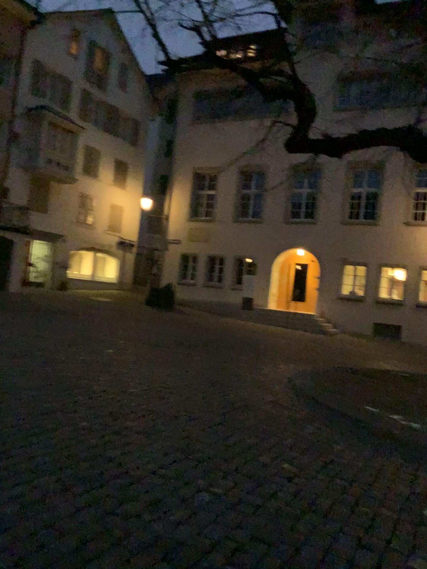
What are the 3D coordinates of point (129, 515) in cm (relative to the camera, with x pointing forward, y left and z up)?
(253, 45, -127)

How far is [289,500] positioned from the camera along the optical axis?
2920 mm

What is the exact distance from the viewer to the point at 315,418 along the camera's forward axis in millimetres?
4930

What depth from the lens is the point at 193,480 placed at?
10.1 feet

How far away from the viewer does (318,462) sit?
3.64 meters

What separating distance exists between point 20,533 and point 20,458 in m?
0.93

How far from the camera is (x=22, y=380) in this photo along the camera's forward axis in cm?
497

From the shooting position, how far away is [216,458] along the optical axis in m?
3.50

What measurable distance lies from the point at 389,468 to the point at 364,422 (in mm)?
1301

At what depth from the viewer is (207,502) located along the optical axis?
277 cm

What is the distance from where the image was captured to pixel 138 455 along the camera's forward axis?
336 centimetres

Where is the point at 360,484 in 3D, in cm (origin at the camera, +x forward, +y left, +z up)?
(327, -102, -142)

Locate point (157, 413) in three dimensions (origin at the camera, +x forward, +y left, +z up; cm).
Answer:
(445, 51, -127)

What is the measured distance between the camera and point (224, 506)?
2.74 metres
